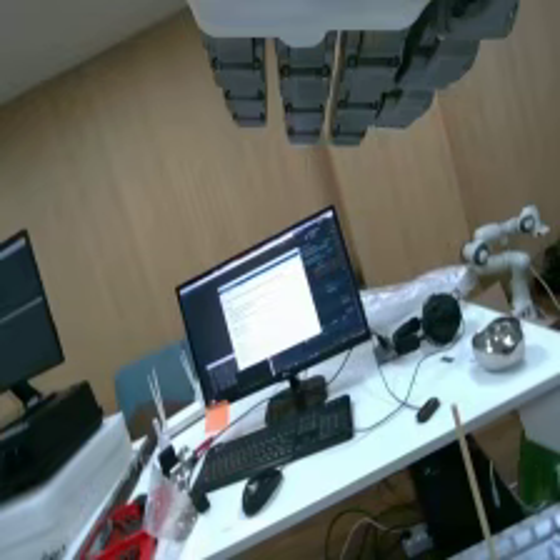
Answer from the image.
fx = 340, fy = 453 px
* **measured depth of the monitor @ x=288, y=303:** 107 centimetres.
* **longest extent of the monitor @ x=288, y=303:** 55 centimetres.
